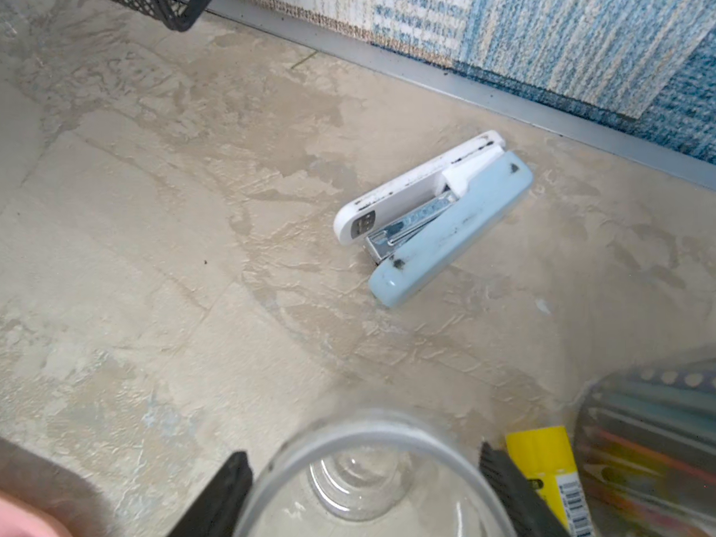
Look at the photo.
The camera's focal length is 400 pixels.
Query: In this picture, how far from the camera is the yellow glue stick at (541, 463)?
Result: 0.160 m
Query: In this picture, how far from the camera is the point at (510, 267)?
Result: 0.219 m
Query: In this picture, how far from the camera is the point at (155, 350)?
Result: 0.200 m
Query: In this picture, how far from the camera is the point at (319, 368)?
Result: 0.197 m
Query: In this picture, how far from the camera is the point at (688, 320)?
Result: 0.210 m
